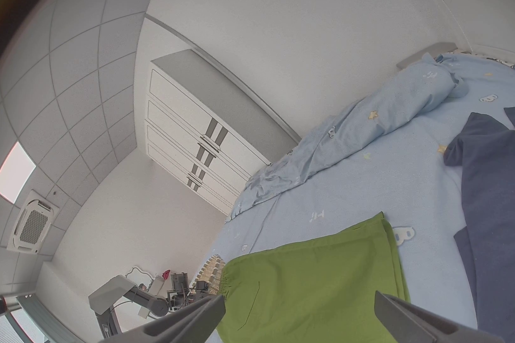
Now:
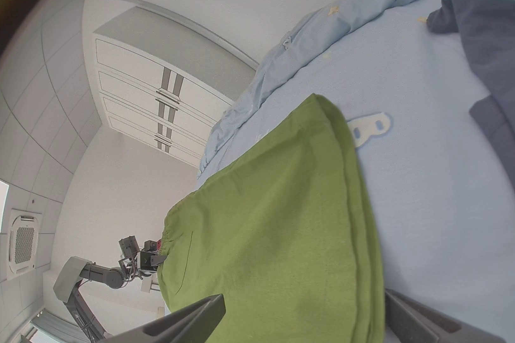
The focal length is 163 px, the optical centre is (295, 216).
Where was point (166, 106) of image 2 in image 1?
[206, 151]
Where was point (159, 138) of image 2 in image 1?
[191, 176]
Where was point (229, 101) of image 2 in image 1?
[265, 160]
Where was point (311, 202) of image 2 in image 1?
[374, 275]
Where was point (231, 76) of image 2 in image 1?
[268, 137]
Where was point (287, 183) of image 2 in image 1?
[360, 263]
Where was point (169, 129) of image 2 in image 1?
[203, 172]
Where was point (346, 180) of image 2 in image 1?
[393, 264]
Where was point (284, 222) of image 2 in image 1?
[359, 284]
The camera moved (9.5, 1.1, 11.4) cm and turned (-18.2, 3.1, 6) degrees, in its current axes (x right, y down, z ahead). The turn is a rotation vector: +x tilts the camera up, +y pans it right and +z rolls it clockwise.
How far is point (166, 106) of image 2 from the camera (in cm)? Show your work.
Match in image 1: (206, 151)
Lens distortion: too large to triangulate
Depth ≈ 108.6 cm
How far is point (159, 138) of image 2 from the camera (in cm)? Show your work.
Match in image 1: (191, 176)
Lens distortion: too large to triangulate
Depth ≈ 157.4 cm
